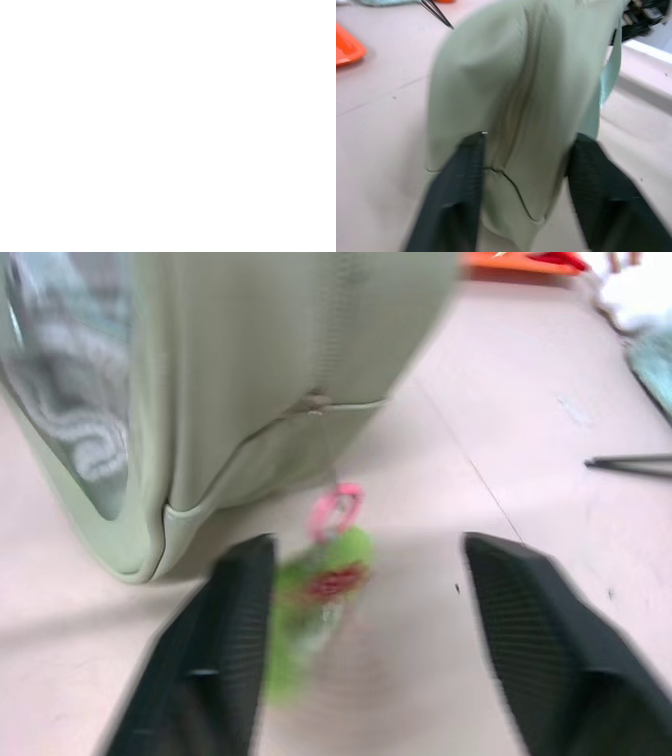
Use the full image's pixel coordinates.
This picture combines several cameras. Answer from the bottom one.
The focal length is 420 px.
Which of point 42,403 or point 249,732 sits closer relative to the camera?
point 249,732

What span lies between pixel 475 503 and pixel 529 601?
0.619 feet

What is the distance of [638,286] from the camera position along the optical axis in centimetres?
44.0

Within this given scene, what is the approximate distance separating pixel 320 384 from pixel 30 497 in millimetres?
131

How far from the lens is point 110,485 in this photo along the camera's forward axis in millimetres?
178

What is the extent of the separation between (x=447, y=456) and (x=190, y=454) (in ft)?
0.64

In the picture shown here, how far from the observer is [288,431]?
13.0 cm

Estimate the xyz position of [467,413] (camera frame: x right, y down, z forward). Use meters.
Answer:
(0.096, -0.064, 0.291)

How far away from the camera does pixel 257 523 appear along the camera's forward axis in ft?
0.64

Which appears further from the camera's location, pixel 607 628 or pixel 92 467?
pixel 92 467

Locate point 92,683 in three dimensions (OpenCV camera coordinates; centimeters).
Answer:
(-8.3, 6.2, 14.3)

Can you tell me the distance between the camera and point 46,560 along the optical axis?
0.16 metres

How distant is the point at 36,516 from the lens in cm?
16.2

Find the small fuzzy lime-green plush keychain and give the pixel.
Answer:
(314, 609)

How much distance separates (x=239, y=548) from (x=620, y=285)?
0.54 m

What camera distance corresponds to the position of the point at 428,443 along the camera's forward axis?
0.26m

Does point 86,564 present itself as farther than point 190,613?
Yes

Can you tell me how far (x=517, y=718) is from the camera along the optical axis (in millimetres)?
77
